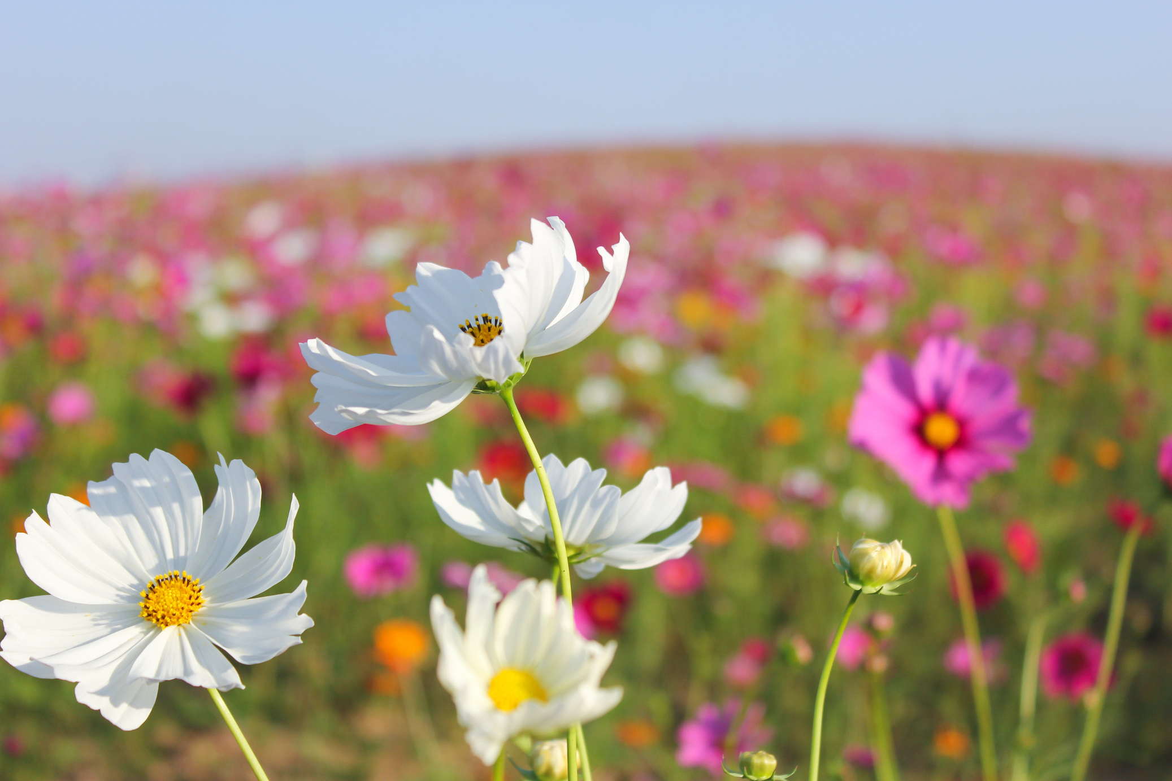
**What is the Euclidean distance between the white petal at x=383, y=404 and the white cosmos flower at x=465, y=334? Tell me briefly.**
22 mm or so.

**Tell me if the magenta cosmos flower at x=939, y=418 would slide into a 30 mm opening without touching the sides.**
no

**Estimate the physical length of the white cosmos flower at x=465, y=334 from the picture. Tell me briefly.**
73 mm, roughly.

**Need depth of the white cosmos flower at x=465, y=334 from the camera. Answer in a sentence.**
The white cosmos flower at x=465, y=334 sits about 192 mm away.

**What is the depth value of the magenta cosmos flower at x=939, y=418? Answer in a sentence.**
The depth is 399 mm.

